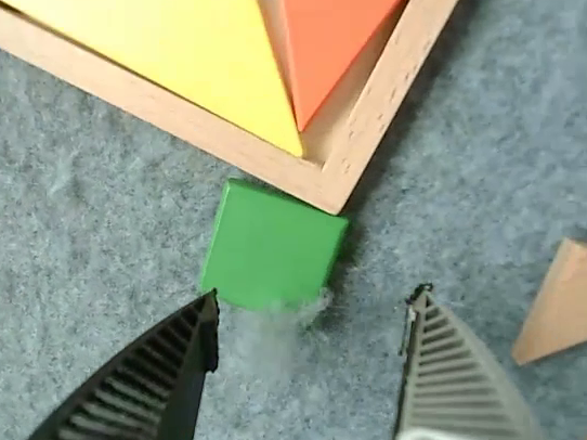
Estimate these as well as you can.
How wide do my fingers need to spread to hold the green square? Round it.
~3 cm
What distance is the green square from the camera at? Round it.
~13 cm
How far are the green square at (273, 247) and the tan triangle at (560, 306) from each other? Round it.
~7 cm
